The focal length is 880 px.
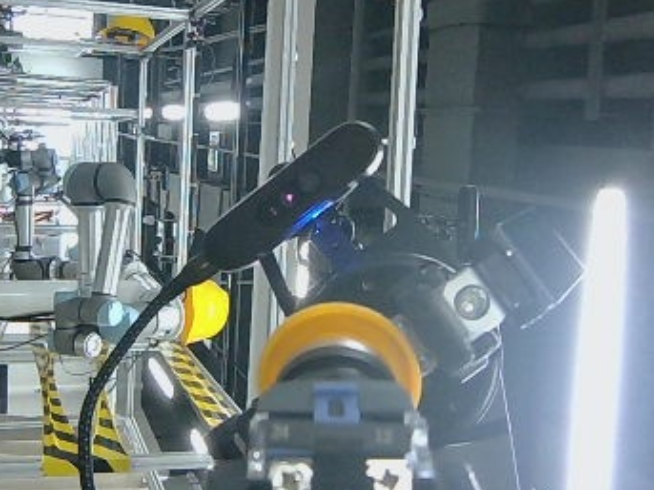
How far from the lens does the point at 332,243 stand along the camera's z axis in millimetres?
367

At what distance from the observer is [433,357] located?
0.968ft

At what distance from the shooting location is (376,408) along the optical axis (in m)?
0.150

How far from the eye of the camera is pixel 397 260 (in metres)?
0.323

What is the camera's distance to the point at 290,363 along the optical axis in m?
0.183

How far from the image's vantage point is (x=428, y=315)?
0.937 ft

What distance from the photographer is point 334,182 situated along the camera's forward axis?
0.358m

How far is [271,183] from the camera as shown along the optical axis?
1.195 feet

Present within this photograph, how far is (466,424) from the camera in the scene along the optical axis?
35.4 centimetres
